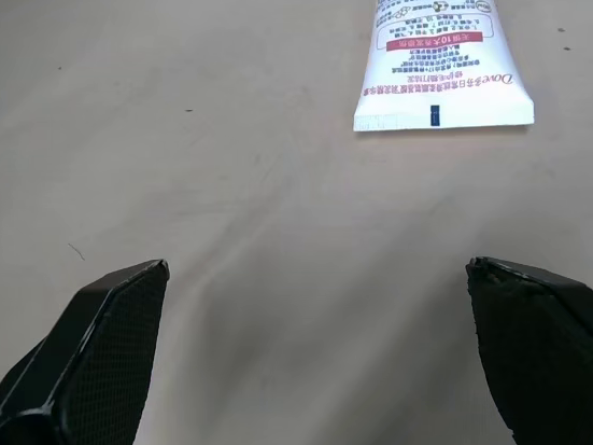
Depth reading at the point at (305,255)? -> 12.5 centimetres
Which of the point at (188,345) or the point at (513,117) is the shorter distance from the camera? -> the point at (188,345)
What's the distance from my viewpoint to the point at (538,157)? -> 12.9 centimetres
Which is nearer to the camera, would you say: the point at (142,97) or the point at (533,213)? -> the point at (533,213)
